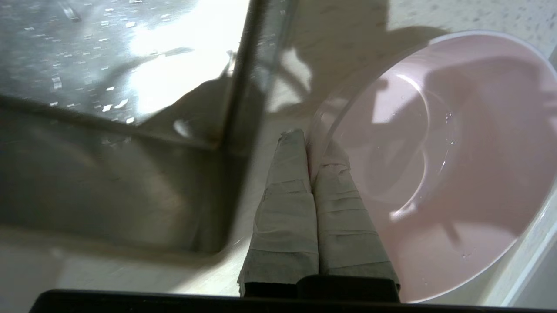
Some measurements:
The depth of the spot at pixel (45, 97) is 0.33 m.
The depth of the spot at pixel (85, 112) is 0.34 m.
The scene depth at the spot at pixel (233, 58) is 0.35 m.
In camera coordinates, the spot at pixel (202, 139) has a depth of 0.37 m.
Straight-line distance, the spot at pixel (233, 58) to the spot at pixel (202, 139): 0.11 m.
